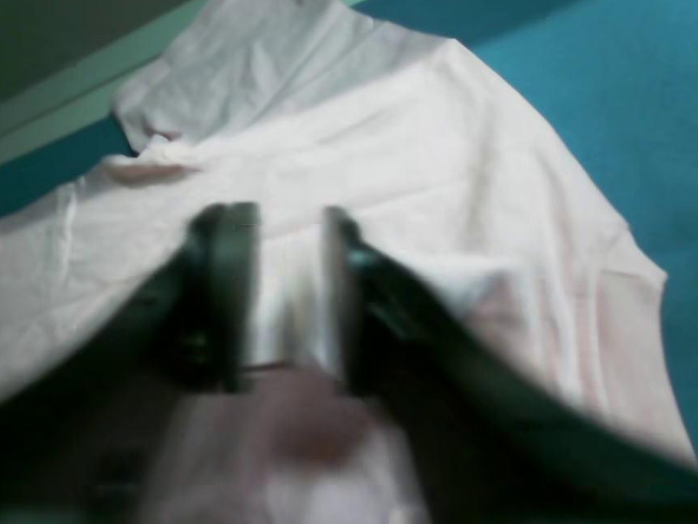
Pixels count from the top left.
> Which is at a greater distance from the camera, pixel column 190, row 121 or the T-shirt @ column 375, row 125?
pixel column 190, row 121
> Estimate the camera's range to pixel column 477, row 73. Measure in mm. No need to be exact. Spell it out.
two hundred eighty-three millimetres
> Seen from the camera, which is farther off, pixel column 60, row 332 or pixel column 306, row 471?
pixel column 60, row 332
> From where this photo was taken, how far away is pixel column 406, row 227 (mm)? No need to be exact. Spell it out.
two hundred fifty-two millimetres
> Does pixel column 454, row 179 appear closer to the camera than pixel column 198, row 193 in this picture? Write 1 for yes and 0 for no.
1
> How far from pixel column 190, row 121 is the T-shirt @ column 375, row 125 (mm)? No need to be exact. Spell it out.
one hundred fifty-five millimetres
